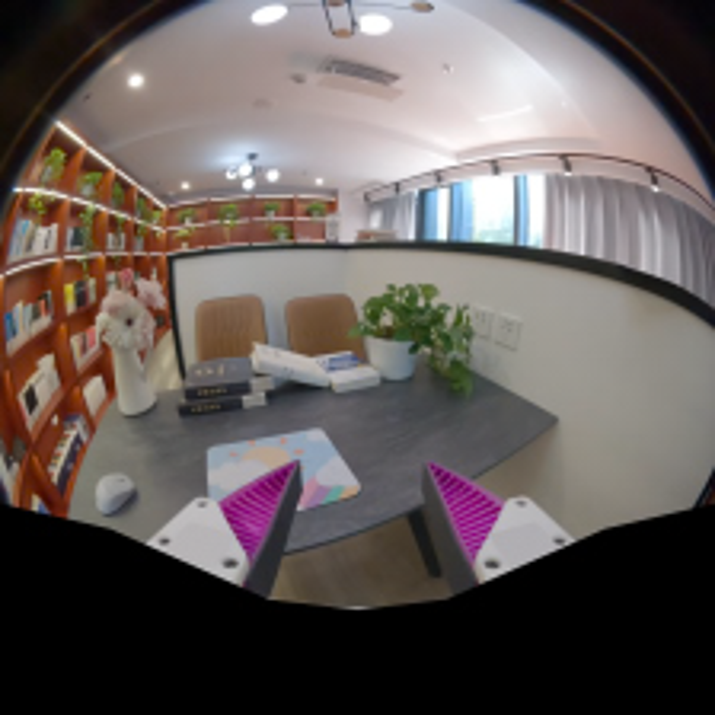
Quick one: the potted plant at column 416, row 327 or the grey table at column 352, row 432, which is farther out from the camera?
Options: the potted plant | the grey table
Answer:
the potted plant
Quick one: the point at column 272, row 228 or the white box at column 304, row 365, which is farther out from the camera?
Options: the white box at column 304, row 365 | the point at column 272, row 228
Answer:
the point at column 272, row 228
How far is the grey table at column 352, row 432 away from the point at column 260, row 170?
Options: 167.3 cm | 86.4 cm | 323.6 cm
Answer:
323.6 cm
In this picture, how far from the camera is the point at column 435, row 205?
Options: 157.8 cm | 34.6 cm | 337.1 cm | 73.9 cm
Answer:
337.1 cm
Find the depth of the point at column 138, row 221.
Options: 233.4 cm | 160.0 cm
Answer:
233.4 cm
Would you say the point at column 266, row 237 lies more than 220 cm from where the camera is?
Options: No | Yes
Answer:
Yes
